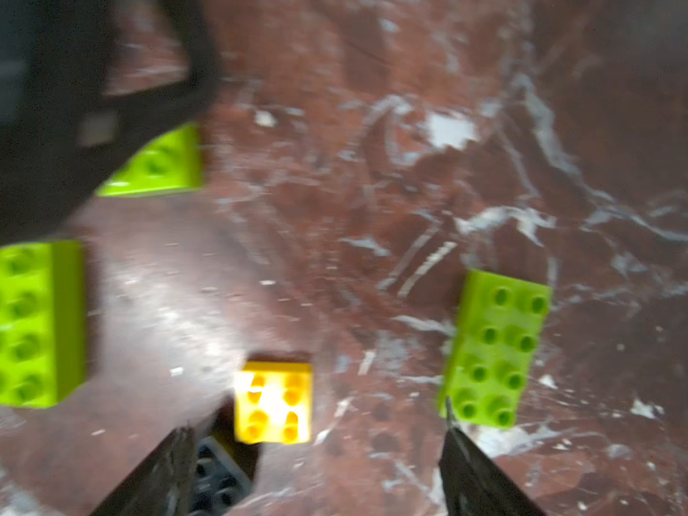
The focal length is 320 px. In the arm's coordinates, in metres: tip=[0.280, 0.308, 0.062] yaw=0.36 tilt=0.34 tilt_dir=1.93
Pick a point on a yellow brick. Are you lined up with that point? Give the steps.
Yellow brick: at (272, 402)
Going straight down, the gripper lands at: (317, 359)
Offset right in the picture ≈ -0.019 m
Offset up in the picture ≈ -0.014 m
Picture right, in the arm's axes = (cos(yaw), sin(yaw)) = (cos(0.36), sin(0.36)) = (0.936, 0.352)
Picture up, in the arm's axes = (-sin(yaw), cos(yaw)) = (-0.352, 0.936)
Move = offset right · picture right + offset up · picture up = -0.019 · (0.936, 0.352) + (-0.014) · (-0.352, 0.936) = (-0.013, -0.020) m
Target = tip + move = (0.280, 0.308) + (-0.013, -0.020) = (0.267, 0.288) m
Distance to move = √((-0.013)² + (-0.020)²) = 0.024 m
Lined up (within 0.02 m)? 0.024 ≥ 0.02, so no
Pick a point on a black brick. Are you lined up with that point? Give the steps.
Black brick: at (217, 485)
Going straight down, the gripper lands at: (317, 359)
Offset right in the picture ≈ -0.042 m
Offset up in the picture ≈ -0.044 m
Picture right, in the arm's axes = (cos(yaw), sin(yaw)) = (cos(0.36), sin(0.36)) = (0.936, 0.352)
Picture up, in the arm's axes = (-sin(yaw), cos(yaw)) = (-0.352, 0.936)
Move = offset right · picture right + offset up · picture up = -0.042 · (0.936, 0.352) + (-0.044) · (-0.352, 0.936) = (-0.024, -0.056) m
Target = tip + move = (0.280, 0.308) + (-0.024, -0.056) = (0.256, 0.252) m
Distance to move = √((-0.024)² + (-0.056)²) = 0.061 m
Lined up (within 0.02 m)? 0.061 ≥ 0.02, so no
